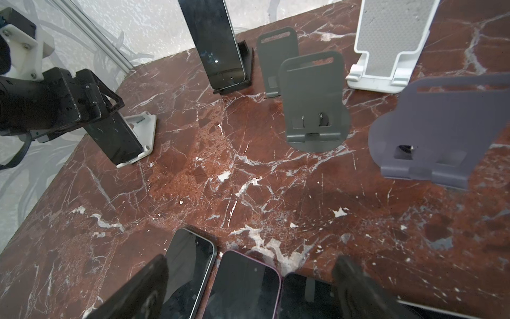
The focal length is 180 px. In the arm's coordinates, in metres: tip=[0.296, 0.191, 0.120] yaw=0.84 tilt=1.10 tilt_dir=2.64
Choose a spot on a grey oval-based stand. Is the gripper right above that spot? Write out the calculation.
Grey oval-based stand: at (431, 140)
Going straight down, the gripper lands at: (289, 273)
Error right in the image ≈ 0.133 m
Error up in the image ≈ 0.079 m
Image right, in the arm's axes = (cos(yaw), sin(yaw)) = (cos(0.84), sin(0.84)) = (0.667, 0.745)
Image up, in the arm's axes = (-sin(yaw), cos(yaw)) = (-0.745, 0.667)
Move = error right × image right + error up × image up = 0.133 × (0.667, 0.745) + 0.079 × (-0.745, 0.667) = (0.030, 0.152) m
New position = tip + move = (0.296, 0.191) + (0.030, 0.152) = (0.326, 0.343) m
Length of the move = √(0.030² + 0.152²) = 0.155 m
Lined up (within 0.02 m)? 0.155 ≥ 0.02, so no
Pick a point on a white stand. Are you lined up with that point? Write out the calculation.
White stand: at (142, 121)
Going straight down, the gripper lands at: (289, 273)
Error right in the image ≈ -0.296 m
Error up in the image ≈ 0.290 m
Image right, in the arm's axes = (cos(yaw), sin(yaw)) = (cos(0.84), sin(0.84)) = (0.667, 0.745)
Image up, in the arm's axes = (-sin(yaw), cos(yaw)) = (-0.745, 0.667)
Move = error right × image right + error up × image up = -0.296 × (0.667, 0.745) + 0.290 × (-0.745, 0.667) = (-0.413, -0.027) m
New position = tip + move = (0.296, 0.191) + (-0.413, -0.027) = (-0.117, 0.164) m
Length of the move = √((-0.413)² + (-0.027)²) = 0.414 m
Lined up (within 0.02 m)? 0.414 ≥ 0.02, so no
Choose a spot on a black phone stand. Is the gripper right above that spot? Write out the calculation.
Black phone stand: at (247, 51)
Going straight down, the gripper lands at: (289, 273)
Error right in the image ≈ -0.037 m
Error up in the image ≈ 0.389 m
Image right, in the arm's axes = (cos(yaw), sin(yaw)) = (cos(0.84), sin(0.84)) = (0.667, 0.745)
Image up, in the arm's axes = (-sin(yaw), cos(yaw)) = (-0.745, 0.667)
Move = error right × image right + error up × image up = -0.037 × (0.667, 0.745) + 0.389 × (-0.745, 0.667) = (-0.314, 0.232) m
New position = tip + move = (0.296, 0.191) + (-0.314, 0.232) = (-0.018, 0.423) m
Length of the move = √((-0.314)² + 0.232²) = 0.390 m
Lined up (within 0.02 m)? 0.390 ≥ 0.02, so no
